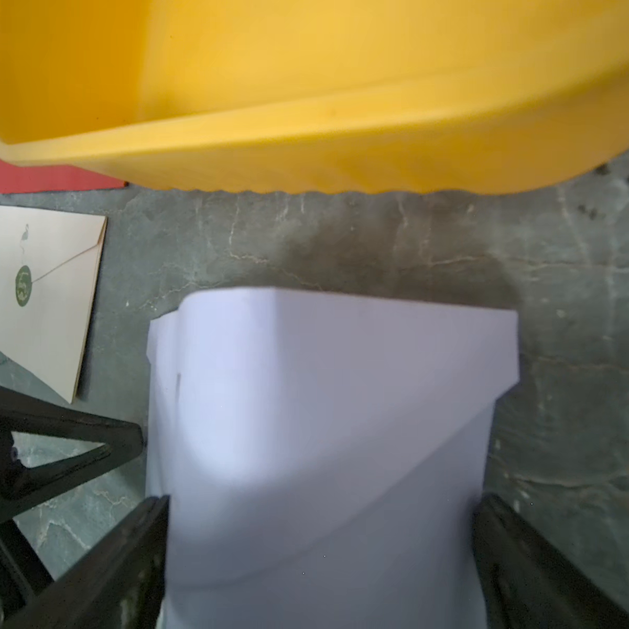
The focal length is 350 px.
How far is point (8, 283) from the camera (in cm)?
29.1
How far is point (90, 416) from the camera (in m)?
0.17
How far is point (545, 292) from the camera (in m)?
0.09
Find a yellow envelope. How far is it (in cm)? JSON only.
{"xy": [42, 247], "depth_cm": 25.9}
